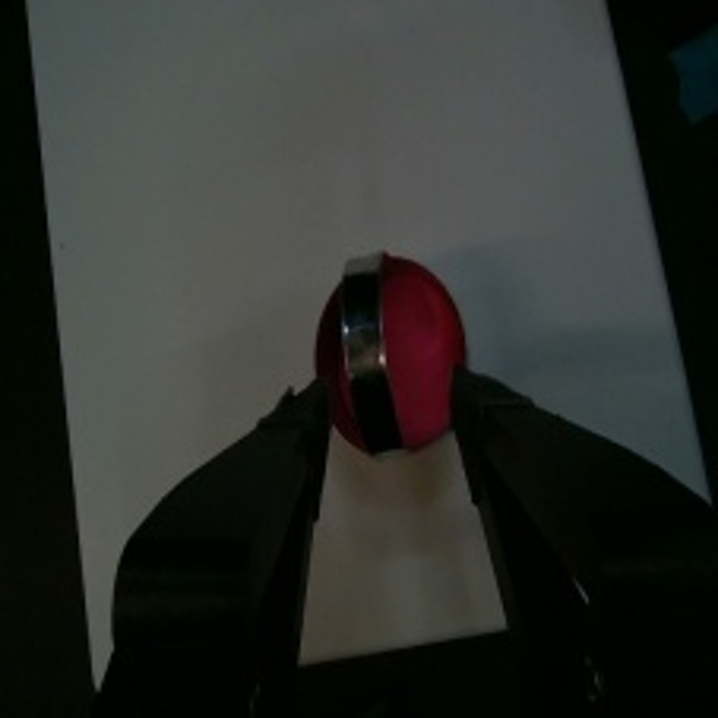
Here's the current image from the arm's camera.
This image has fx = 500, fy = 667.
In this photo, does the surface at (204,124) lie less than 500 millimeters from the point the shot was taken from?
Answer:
Yes.
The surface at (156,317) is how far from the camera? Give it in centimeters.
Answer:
It's roughly 23 centimeters from the lens.
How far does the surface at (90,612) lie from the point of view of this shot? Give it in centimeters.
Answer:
24 centimeters, roughly.
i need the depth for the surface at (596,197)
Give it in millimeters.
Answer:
I'd say 193 millimeters.
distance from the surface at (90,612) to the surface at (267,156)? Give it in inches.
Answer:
~7 inches
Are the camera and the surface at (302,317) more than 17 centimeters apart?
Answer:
Yes.
